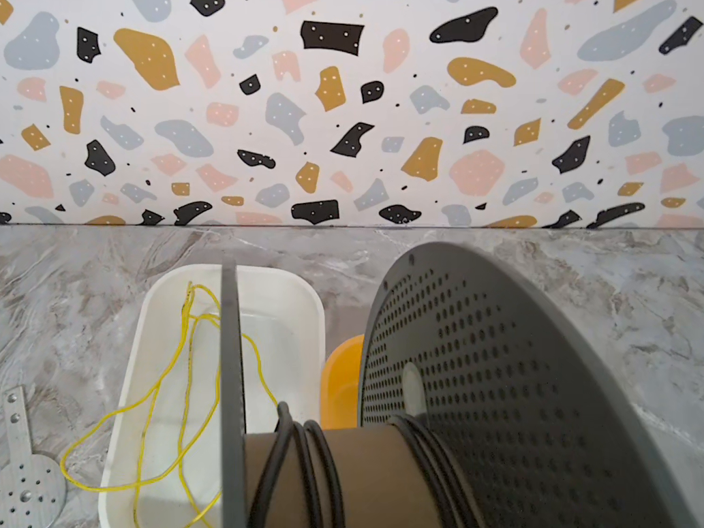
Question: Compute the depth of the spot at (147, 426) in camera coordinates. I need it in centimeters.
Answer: 35.5 centimeters.

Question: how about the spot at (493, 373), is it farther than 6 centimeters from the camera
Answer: Yep.

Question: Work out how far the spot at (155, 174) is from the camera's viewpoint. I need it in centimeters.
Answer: 48.4 centimeters.

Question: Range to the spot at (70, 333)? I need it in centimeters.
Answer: 41.6 centimeters.

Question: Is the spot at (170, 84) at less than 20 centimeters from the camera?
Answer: Nope.

